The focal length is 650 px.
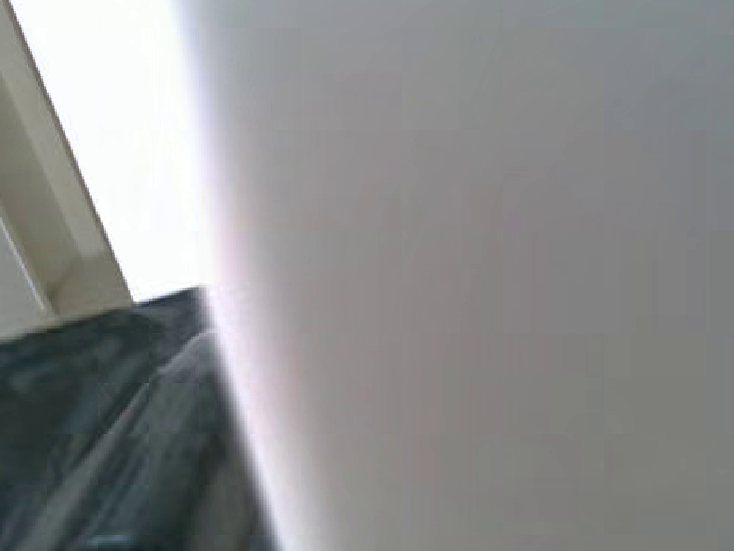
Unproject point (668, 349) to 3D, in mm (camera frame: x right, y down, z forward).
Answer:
(23, 5, 47)

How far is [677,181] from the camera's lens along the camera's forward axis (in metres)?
0.04

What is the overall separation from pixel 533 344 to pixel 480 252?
1.7cm

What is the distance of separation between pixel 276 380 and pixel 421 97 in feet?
0.10

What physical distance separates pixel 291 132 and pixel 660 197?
0.03 metres

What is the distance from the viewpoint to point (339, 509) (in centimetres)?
6.1

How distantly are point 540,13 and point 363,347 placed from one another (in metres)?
0.03

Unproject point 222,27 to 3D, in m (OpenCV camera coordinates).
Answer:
(-0.012, -0.021, 0.055)

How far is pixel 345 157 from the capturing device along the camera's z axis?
0.06 metres

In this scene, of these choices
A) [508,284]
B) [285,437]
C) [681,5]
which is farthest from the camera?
[508,284]

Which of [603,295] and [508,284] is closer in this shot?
[603,295]

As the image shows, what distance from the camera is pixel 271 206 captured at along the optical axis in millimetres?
56

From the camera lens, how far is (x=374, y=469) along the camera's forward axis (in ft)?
0.19

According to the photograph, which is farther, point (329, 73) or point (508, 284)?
point (508, 284)

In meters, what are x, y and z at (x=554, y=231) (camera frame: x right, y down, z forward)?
(0.014, -0.003, 0.049)

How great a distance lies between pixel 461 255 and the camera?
0.08 meters

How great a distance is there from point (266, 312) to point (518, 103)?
28 mm

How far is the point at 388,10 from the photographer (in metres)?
0.05

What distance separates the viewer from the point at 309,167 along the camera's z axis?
54 mm

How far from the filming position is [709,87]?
0.04 metres

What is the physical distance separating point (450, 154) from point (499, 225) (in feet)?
0.05

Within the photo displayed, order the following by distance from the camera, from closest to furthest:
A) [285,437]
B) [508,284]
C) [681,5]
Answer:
[681,5]
[285,437]
[508,284]
